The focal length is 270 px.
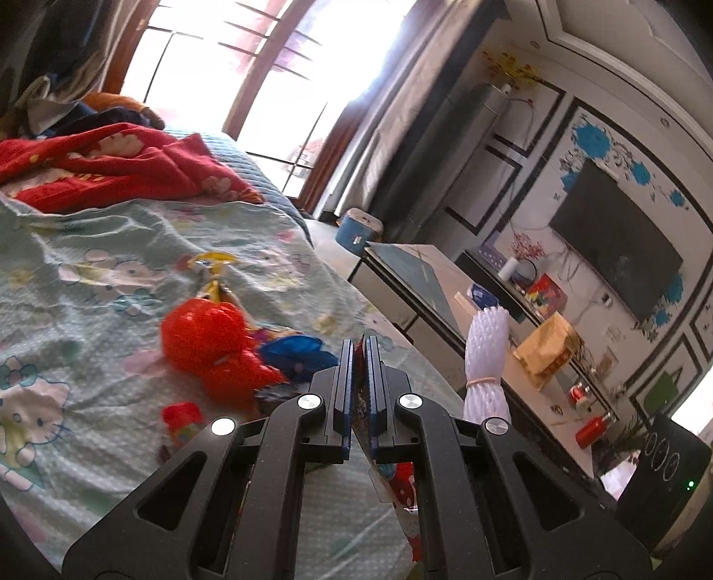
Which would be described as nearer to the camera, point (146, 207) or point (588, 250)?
point (146, 207)

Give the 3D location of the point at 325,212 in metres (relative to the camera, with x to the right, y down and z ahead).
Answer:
(-0.253, -0.575, 2.136)

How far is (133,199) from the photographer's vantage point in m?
0.29

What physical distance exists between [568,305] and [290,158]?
8.248 ft

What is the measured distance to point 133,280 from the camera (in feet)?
0.71

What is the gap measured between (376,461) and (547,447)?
999mm

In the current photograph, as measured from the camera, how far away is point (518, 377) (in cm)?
81.3

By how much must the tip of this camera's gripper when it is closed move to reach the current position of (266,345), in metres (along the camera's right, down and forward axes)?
(-0.077, 0.017, 0.092)

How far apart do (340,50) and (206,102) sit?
3.072 ft

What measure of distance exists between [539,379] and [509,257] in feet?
5.19

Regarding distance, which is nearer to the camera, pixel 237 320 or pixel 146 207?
pixel 237 320

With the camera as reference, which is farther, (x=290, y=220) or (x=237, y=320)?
(x=290, y=220)

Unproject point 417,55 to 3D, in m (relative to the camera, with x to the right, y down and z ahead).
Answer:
(0.441, -1.652, 1.437)

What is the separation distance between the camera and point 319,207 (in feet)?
7.00

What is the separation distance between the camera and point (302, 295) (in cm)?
36.0

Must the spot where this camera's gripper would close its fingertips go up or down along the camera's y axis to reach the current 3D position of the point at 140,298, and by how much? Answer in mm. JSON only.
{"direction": "up", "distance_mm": 21}

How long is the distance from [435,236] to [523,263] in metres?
0.90

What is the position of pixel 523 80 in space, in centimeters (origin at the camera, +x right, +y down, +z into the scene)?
(163.0, -199.0, 174.7)

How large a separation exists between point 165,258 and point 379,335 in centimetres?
29.3

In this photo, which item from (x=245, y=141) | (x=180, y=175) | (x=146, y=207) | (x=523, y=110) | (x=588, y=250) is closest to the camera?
(x=146, y=207)

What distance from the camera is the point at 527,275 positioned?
2.03 m

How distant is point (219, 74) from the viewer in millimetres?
1029

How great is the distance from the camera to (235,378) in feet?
0.59

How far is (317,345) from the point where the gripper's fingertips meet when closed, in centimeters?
11.0

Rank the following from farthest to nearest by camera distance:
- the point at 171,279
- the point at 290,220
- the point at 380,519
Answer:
1. the point at 290,220
2. the point at 171,279
3. the point at 380,519

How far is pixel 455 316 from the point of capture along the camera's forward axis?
933 mm

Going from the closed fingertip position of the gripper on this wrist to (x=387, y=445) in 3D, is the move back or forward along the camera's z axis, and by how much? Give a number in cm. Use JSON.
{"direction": "back", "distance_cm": 6.5}
